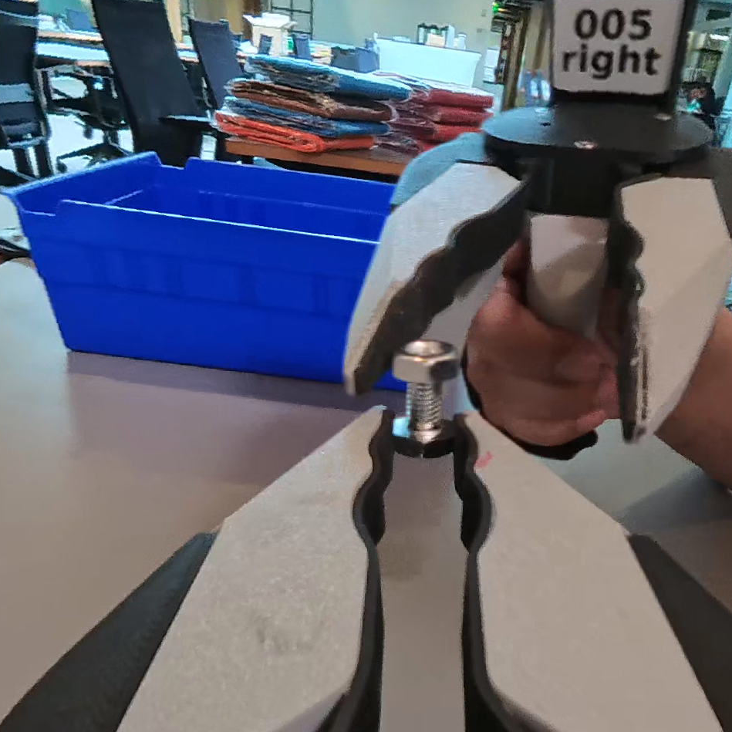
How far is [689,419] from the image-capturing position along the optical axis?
1.016 ft

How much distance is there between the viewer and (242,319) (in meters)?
0.430

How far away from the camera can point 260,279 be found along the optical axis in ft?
1.351

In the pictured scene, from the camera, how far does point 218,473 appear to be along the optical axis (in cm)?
33.5

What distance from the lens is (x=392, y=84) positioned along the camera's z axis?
1.790 m

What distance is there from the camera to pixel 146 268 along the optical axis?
0.420 meters

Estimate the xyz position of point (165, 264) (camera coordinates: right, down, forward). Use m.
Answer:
(-0.122, -0.056, 0.417)

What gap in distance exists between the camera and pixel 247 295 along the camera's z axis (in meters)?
0.419

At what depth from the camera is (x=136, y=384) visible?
424 millimetres

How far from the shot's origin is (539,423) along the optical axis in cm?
24.3
